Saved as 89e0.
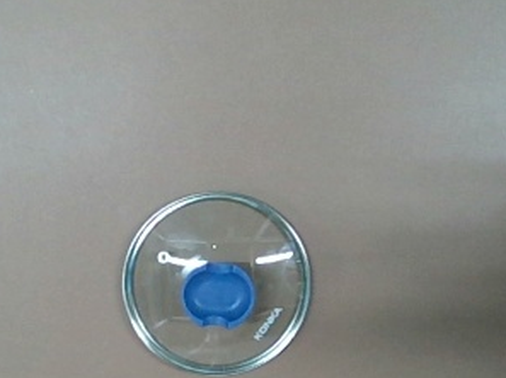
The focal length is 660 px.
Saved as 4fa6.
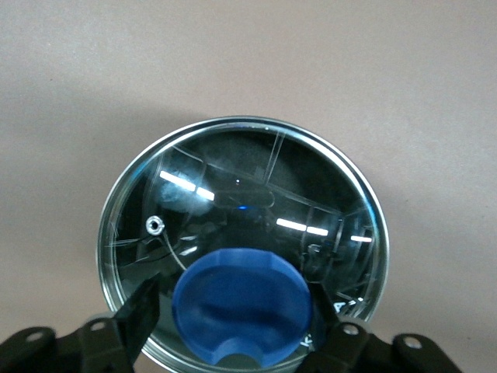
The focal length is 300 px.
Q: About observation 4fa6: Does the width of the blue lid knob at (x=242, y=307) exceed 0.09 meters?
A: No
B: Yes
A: A: No
